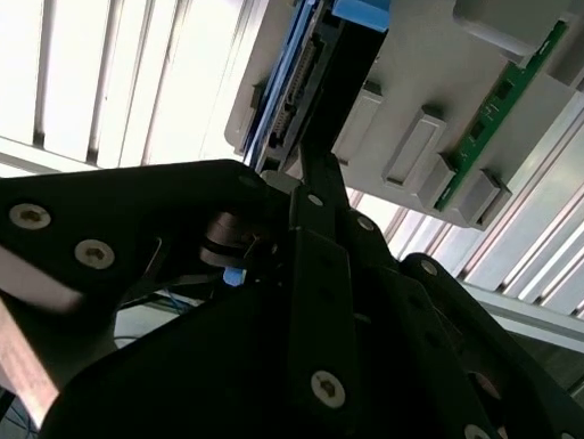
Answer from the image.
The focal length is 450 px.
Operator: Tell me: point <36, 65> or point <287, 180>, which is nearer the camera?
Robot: point <287, 180>
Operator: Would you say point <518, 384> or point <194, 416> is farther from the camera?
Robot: point <518, 384>
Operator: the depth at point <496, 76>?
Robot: 0.288 metres
